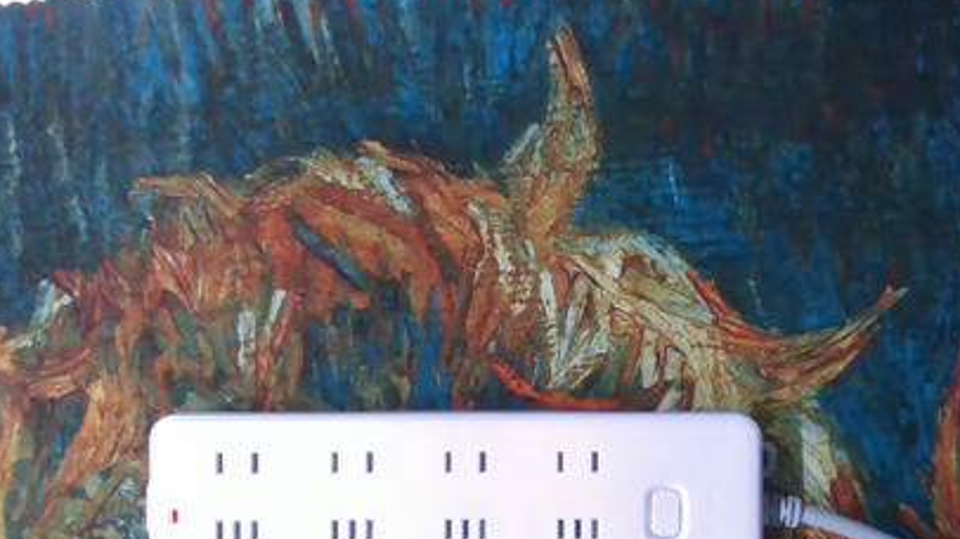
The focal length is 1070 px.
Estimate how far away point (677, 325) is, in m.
0.43
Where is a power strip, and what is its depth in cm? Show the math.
Position in the image: (329, 514)
Edges: (147, 515), (760, 511)
Size in pixels = √((760 − 147)² + (515 − 511)²) = 613 px
True size ≈ 22.8 cm
Depth = focal length × true size ÷ size in pixels = 1070 × 22.8 ÷ 613 = 39.8 cm
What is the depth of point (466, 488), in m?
0.40
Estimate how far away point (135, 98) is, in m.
0.42
